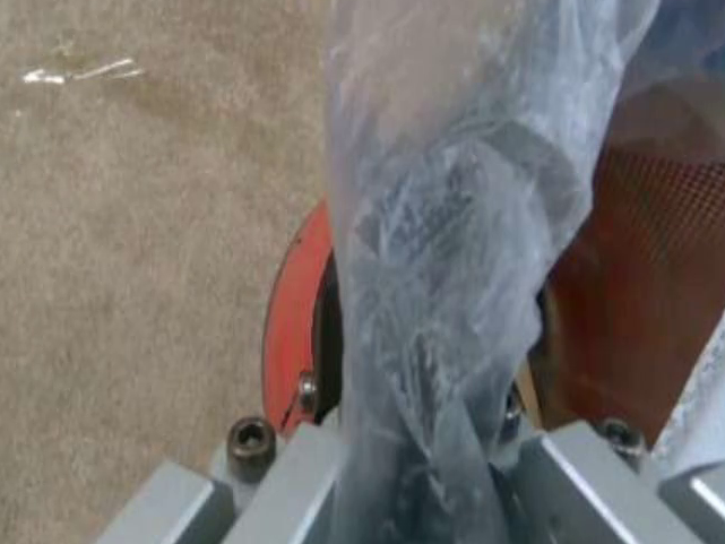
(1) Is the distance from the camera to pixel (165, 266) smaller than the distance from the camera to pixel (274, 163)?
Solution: yes
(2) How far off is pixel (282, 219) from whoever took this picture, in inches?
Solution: 20.8 inches
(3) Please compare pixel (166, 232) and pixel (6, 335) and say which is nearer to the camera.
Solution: pixel (6, 335)
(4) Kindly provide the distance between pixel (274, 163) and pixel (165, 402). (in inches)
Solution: 8.3 inches
